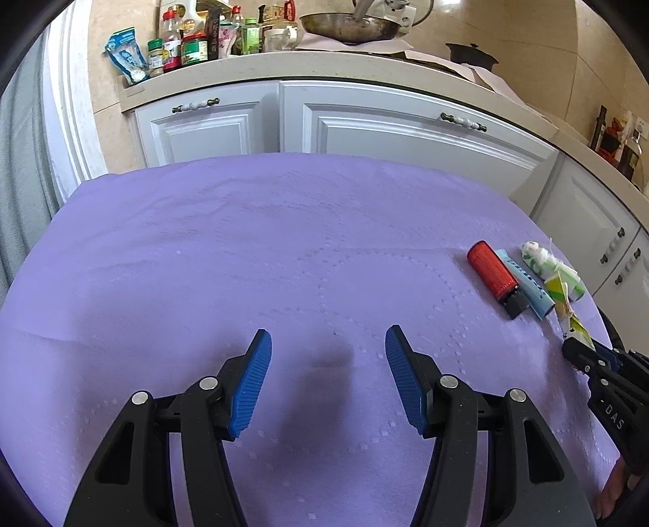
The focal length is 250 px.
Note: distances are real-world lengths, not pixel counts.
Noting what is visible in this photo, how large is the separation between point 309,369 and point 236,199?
0.190 m

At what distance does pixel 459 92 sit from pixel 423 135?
15.3 centimetres

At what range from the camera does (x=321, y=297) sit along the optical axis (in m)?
0.163

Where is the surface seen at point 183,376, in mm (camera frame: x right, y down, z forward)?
(-82, 60, 116)

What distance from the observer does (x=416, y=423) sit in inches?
2.74

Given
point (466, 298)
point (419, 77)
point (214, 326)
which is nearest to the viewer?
point (214, 326)

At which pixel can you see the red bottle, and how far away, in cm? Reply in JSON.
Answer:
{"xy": [493, 275], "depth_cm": 16.9}

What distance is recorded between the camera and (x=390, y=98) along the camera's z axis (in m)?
0.395

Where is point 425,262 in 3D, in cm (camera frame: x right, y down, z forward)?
(7.9, -0.8, 19.2)

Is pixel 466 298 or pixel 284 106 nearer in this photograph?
pixel 466 298

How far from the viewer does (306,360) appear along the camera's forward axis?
13.2 cm

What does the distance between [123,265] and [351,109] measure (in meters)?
0.466

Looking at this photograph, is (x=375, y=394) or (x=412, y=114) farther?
(x=412, y=114)

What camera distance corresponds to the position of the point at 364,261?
0.188 meters

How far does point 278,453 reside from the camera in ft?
0.313

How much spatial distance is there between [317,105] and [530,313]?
0.481 meters

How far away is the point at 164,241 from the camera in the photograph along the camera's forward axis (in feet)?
0.626

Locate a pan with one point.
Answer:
(349, 23)

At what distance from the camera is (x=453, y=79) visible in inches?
14.52
